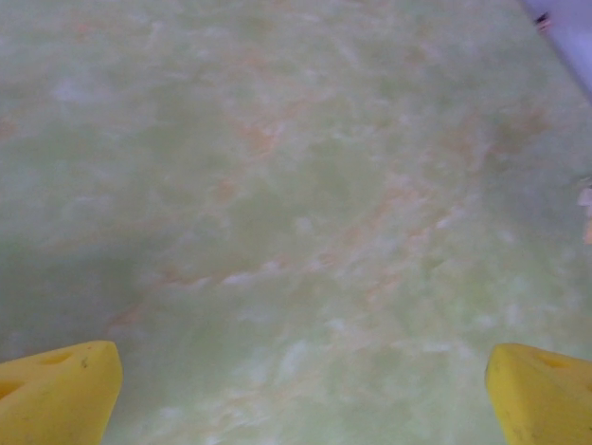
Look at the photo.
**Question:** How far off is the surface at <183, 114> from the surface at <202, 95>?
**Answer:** 2.2 cm

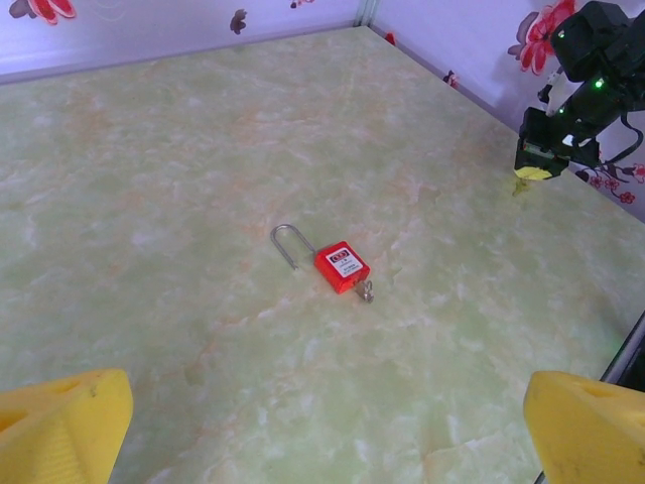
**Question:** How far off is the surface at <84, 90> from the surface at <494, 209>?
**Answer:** 57.9 cm

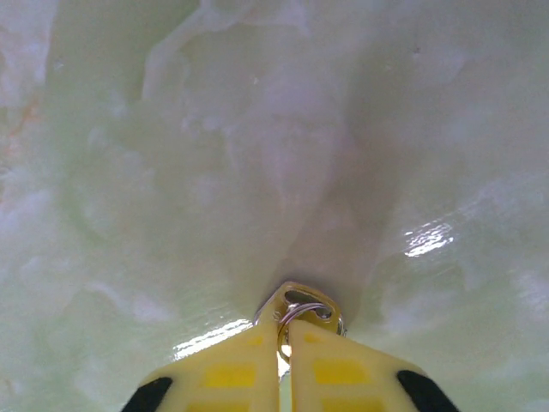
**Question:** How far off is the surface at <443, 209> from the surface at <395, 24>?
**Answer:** 4.6 cm

